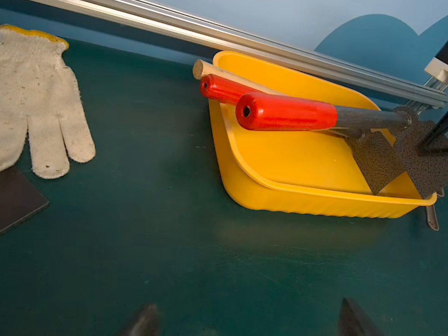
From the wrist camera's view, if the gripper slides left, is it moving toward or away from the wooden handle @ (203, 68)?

Toward

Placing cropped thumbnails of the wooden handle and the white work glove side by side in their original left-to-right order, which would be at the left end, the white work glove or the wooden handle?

The white work glove

